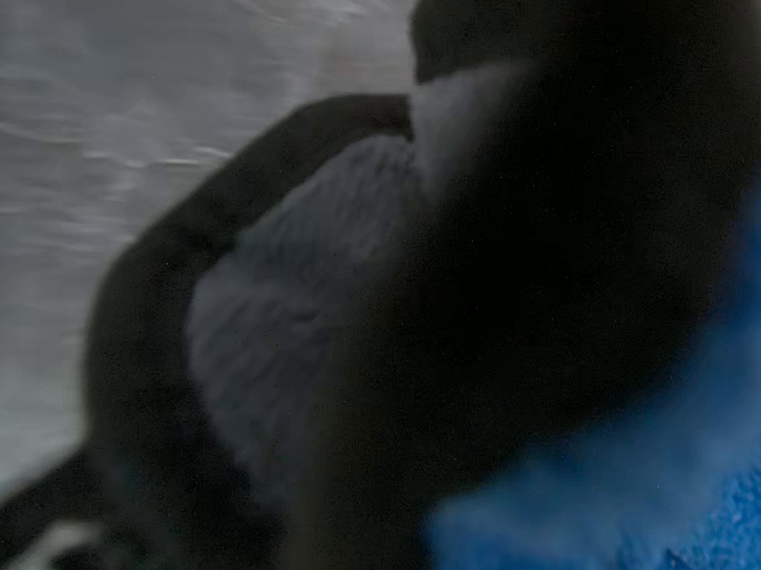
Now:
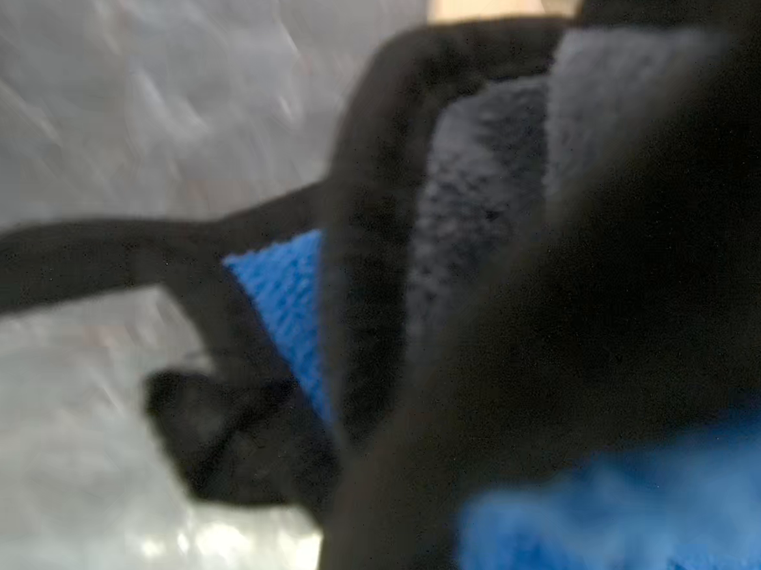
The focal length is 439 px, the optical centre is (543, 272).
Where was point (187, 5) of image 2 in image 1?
out of view
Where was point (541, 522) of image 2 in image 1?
moved
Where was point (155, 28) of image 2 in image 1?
out of view
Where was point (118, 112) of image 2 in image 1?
out of view
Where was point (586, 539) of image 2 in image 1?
moved
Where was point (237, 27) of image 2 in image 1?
out of view
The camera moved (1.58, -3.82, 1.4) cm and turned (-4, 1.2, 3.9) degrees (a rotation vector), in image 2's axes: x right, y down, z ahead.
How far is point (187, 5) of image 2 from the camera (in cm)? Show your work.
Match in image 1: out of view, so can't triangulate
Estimated depth ~ 9.0 cm
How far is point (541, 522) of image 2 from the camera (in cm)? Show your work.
Match in image 1: it moved, so can't triangulate
Estimated depth ~ 6.3 cm
